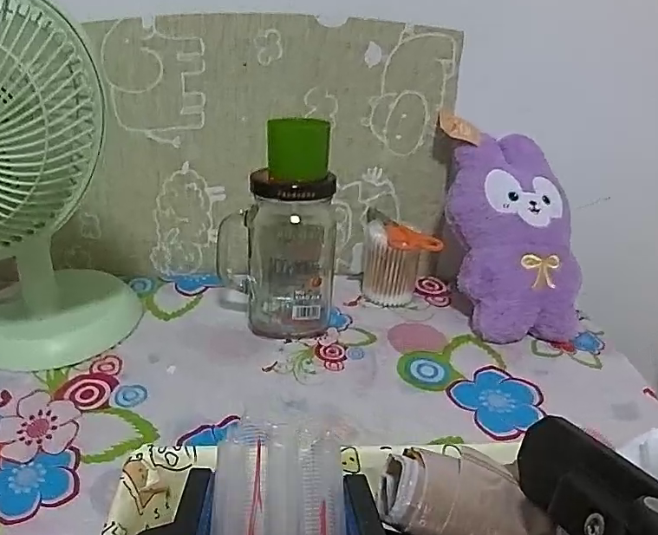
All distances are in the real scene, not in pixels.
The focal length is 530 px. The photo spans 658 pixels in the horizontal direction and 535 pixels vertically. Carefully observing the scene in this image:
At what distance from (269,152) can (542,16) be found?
1.175 feet

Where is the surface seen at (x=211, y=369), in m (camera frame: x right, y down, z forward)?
(-0.095, 0.082, 0.420)

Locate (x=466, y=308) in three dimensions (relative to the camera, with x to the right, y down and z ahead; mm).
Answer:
(145, 40, 548)

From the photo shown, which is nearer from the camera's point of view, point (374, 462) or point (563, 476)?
point (563, 476)

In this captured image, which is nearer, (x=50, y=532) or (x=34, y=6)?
(x=50, y=532)

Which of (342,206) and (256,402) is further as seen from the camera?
(342,206)

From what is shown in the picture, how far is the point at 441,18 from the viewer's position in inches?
20.14

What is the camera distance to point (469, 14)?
512mm

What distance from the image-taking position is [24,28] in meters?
0.273

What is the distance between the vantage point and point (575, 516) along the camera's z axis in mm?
84

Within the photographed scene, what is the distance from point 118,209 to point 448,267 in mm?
371

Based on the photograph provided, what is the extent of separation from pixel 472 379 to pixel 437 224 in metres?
0.222

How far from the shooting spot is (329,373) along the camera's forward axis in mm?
429

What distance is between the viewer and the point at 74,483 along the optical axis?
0.292 metres

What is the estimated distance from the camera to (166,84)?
504 millimetres

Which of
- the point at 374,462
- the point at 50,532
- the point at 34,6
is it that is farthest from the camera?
the point at 34,6

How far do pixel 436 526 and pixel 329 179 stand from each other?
0.362 m

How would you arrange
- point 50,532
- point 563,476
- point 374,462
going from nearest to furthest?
point 563,476
point 374,462
point 50,532

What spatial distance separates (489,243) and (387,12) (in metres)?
0.253

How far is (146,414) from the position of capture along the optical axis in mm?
362

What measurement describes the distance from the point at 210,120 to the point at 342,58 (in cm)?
14.8

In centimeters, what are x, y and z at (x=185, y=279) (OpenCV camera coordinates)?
(-15.5, 1.2, 56.6)

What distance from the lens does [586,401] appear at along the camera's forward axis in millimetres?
412
